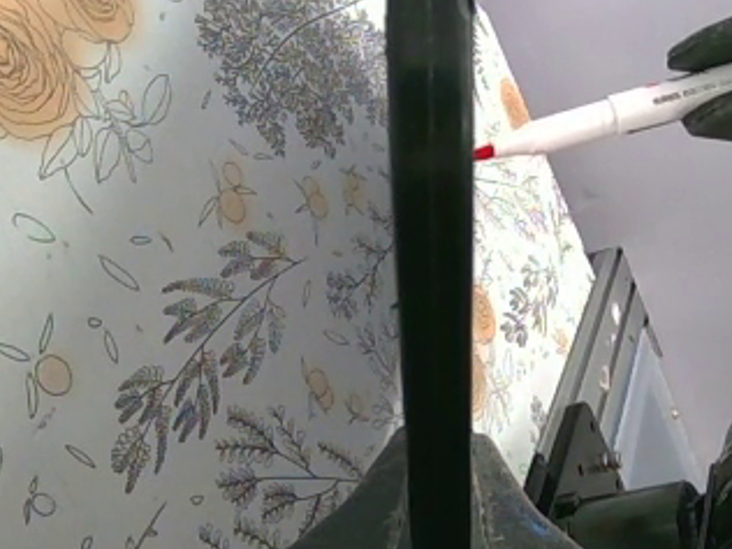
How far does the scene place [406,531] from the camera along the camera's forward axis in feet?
0.330

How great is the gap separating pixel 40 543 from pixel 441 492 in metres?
0.136

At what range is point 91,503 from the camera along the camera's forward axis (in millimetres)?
200

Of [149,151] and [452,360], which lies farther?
[149,151]

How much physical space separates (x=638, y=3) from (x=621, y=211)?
142 millimetres

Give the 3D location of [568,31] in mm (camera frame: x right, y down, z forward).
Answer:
(130, -155, 582)

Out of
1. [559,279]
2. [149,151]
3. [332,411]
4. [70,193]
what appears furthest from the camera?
[559,279]

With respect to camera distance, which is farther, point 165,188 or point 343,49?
point 343,49

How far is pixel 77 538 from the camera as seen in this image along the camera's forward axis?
0.194 m

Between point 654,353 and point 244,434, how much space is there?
47.4 centimetres

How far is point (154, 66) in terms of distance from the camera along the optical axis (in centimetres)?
26.5

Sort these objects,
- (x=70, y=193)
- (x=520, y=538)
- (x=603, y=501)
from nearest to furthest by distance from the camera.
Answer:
(x=520, y=538) → (x=70, y=193) → (x=603, y=501)

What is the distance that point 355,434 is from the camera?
0.295 meters

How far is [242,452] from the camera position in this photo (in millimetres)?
245

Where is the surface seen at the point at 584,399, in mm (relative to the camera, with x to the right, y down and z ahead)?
(123, 70, 499)

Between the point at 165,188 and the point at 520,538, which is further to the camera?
the point at 165,188

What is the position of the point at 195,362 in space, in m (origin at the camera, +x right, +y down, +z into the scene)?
(-0.044, 0.023, 0.241)

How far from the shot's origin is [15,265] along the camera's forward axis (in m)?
0.204

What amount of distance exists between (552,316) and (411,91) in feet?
1.465

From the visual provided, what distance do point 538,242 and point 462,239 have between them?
454 millimetres

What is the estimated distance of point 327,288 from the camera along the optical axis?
30.7 centimetres

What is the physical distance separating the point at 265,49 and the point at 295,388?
0.118 metres

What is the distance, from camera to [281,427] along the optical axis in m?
0.264
